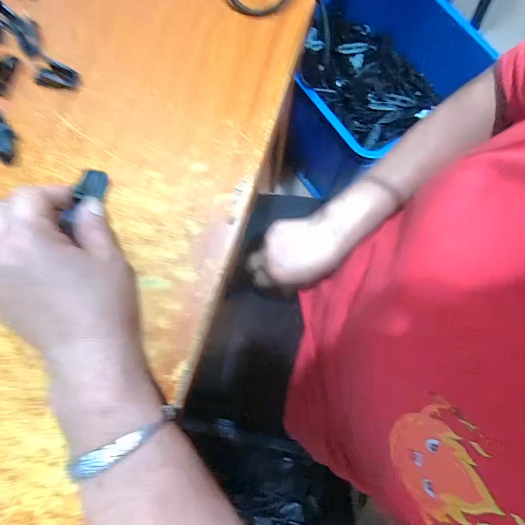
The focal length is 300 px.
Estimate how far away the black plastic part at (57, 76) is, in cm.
27.3
